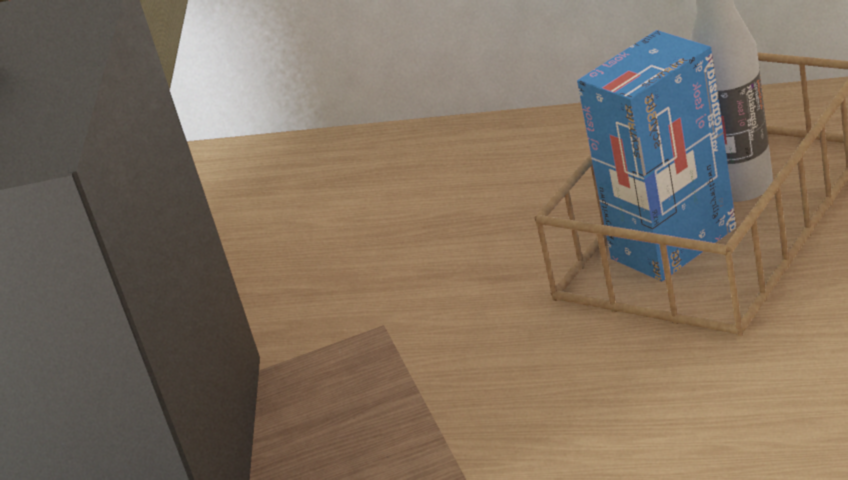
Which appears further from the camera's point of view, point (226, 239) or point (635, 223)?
point (226, 239)

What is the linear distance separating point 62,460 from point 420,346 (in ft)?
1.249

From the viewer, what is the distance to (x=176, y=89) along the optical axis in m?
1.829

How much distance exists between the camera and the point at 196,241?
4.421 ft

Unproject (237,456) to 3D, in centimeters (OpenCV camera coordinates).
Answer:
(-14.4, 16.8, 134.3)

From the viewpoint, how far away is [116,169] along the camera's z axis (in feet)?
3.789

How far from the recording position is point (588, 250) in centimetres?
151.7

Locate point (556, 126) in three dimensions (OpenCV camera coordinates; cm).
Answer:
(13.2, -11.3, 172.3)

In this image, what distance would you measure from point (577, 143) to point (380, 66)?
0.226m

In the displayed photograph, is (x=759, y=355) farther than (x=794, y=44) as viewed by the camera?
No

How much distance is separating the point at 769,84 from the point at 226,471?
0.711m

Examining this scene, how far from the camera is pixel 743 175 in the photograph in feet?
5.019

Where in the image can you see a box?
(658, 149)

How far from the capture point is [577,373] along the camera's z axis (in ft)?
4.570

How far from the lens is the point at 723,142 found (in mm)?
1464

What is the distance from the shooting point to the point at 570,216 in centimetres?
148.1

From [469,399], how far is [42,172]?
456 millimetres

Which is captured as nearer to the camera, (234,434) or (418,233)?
(234,434)
